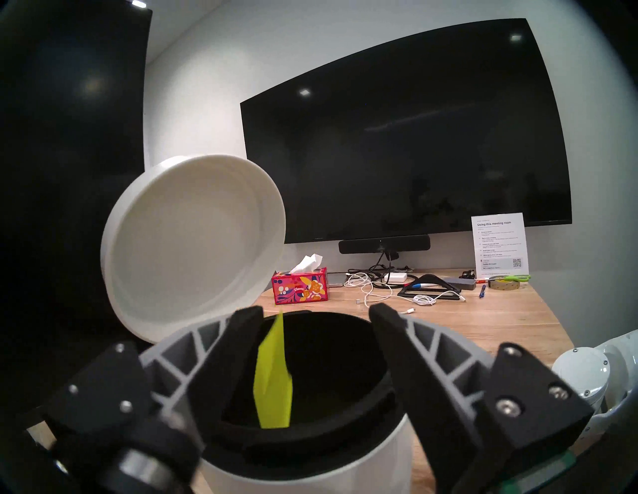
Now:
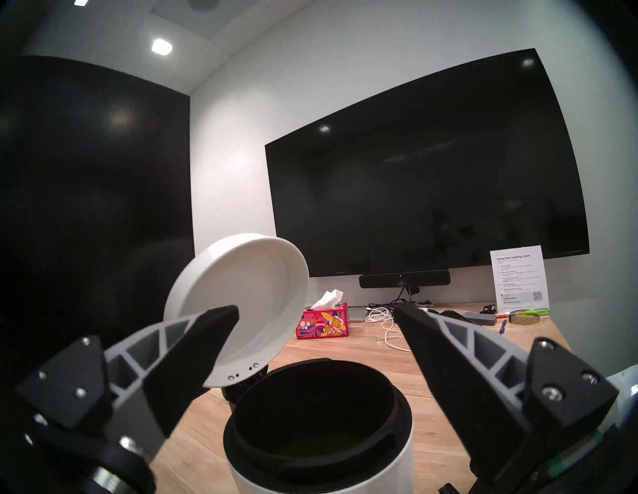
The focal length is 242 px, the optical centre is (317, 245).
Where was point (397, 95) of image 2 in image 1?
[382, 53]
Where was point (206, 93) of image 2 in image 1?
[177, 52]
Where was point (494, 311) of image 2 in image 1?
[473, 276]
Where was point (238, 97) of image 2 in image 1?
[212, 54]
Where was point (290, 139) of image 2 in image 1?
[267, 97]
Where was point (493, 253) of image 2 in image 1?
[474, 219]
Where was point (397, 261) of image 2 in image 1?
[377, 226]
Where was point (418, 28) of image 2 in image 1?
out of view
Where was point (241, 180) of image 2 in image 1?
[214, 142]
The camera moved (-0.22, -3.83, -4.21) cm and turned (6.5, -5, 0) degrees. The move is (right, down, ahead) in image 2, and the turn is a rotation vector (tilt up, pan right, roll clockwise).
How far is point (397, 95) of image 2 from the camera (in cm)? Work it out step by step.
In image 1: (382, 53)
Lens distortion: too large to triangulate
Estimated depth ~ 117.4 cm
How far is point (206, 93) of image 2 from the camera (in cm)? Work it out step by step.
In image 1: (177, 52)
Lens distortion: too large to triangulate
Estimated depth ~ 225.4 cm
